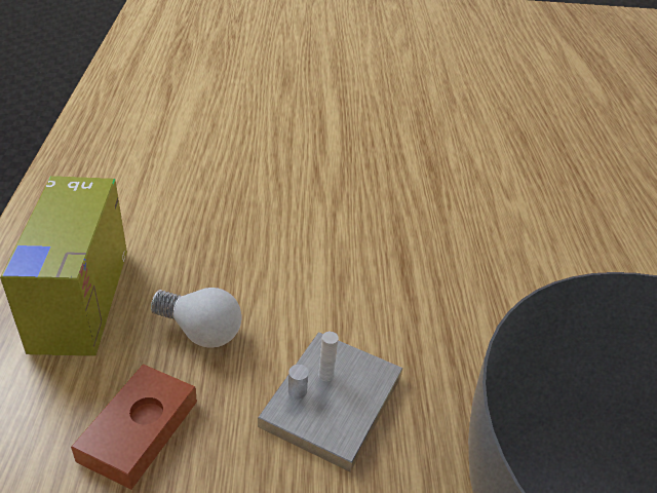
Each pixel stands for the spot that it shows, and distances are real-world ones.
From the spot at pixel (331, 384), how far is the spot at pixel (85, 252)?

roughly 6.6 inches

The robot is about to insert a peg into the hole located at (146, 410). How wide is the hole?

roughly 0.7 inches

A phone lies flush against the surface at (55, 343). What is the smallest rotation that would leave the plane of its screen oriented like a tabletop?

roughly 90°

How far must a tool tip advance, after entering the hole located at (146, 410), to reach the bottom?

roughly 0.2 inches

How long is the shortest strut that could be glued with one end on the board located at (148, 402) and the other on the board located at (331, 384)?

roughly 1.6 inches

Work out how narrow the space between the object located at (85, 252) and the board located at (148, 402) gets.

roughly 1.5 inches

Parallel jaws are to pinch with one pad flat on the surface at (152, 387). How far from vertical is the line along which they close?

roughly 0°

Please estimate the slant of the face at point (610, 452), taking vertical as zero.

roughly 90°

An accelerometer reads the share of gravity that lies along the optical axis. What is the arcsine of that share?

roughly 40°

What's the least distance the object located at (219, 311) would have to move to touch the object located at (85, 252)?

roughly 1.3 inches

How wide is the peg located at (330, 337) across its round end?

roughly 0.4 inches

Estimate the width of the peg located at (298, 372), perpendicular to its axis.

roughly 0.5 inches

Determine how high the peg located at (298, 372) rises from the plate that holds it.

roughly 0.7 inches

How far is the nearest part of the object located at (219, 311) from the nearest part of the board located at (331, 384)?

roughly 1.7 inches

